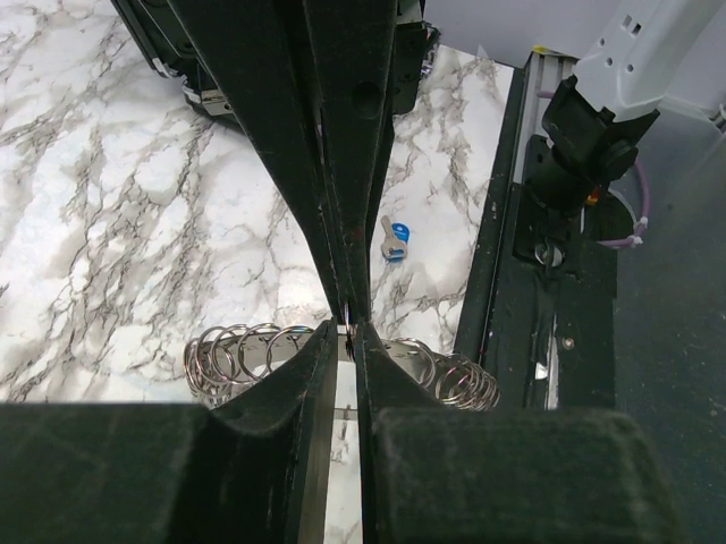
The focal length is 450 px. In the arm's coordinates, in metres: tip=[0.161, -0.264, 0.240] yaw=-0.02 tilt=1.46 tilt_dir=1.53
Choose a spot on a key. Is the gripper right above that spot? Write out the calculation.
Key: pixel (394, 248)
Where the gripper would land: (320, 464)
Gap right in the picture ~ 0.062 m
Gap up in the picture ~ 0.201 m
Picture right, in the arm's axes = (cos(yaw), sin(yaw)) = (cos(-0.02), sin(-0.02)) = (1.000, -0.020)
Picture up, in the arm's axes = (-sin(yaw), cos(yaw)) = (0.020, 1.000)
Move = gap right * picture right + gap up * picture up = 0.062 * (1.000, -0.020) + 0.201 * (0.020, 1.000) = (0.066, 0.200) m
Goal = tip + move = (0.161, -0.264) + (0.066, 0.200) = (0.227, -0.064) m
Length of the move = sqrt(0.066**2 + 0.200**2) = 0.211 m
Lined up (within 0.02 m)? 0.211 >= 0.02, so no
